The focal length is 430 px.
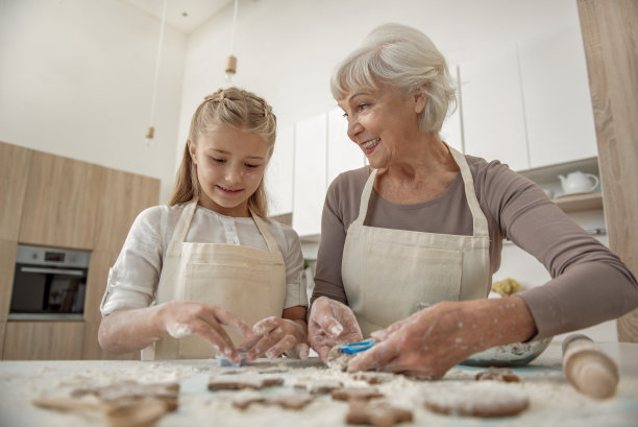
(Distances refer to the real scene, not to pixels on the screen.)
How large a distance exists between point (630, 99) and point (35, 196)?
3807 millimetres

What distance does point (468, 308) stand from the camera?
26.8 inches

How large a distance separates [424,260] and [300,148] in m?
2.41

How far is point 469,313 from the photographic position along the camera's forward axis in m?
0.68

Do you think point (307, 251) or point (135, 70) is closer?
point (307, 251)

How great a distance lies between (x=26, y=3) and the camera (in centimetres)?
407

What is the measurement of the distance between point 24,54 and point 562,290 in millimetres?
4789

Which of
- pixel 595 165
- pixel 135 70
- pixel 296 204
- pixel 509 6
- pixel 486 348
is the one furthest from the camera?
pixel 135 70

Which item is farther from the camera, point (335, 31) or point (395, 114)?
point (335, 31)

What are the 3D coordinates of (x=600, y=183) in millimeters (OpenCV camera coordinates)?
(1265, -136, 1936)

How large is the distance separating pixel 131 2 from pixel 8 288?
11.0 ft

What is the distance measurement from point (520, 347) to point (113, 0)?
5.34 metres

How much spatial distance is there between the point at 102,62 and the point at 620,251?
4.77 meters

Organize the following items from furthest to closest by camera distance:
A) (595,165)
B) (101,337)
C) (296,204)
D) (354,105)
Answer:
(296,204) > (595,165) > (354,105) > (101,337)

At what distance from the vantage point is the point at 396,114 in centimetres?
119

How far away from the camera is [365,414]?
428 millimetres

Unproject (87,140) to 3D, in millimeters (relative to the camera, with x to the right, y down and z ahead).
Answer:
(-2294, -722, 4266)

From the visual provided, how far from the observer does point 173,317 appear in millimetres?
856

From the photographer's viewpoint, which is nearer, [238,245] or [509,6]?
[238,245]

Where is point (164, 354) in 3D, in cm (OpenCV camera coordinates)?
(-40, 36, 111)

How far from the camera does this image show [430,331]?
0.66m

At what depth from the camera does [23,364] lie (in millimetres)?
762

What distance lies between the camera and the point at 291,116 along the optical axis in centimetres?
405
